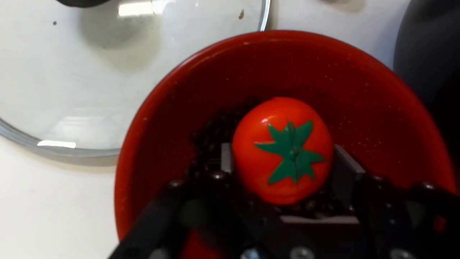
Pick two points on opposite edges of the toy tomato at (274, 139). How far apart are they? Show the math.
Physical span ~ 5.5 cm
Opposite edges: (254, 108), (311, 194)
Span in pixels = sqrt((311 - 254)**2 + (194 - 108)**2) = 103 px
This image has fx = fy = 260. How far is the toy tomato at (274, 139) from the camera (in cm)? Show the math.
Depth = focal length * physical span / span in pixels = 260 * 5.5 / 103 = 13.9 cm
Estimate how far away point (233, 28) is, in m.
0.193
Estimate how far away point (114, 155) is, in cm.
18.4
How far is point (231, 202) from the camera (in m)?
0.097
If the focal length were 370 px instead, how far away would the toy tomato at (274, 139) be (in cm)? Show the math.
Depth = focal length * physical span / span in pixels = 370 * 5.5 / 103 = 19.8 cm
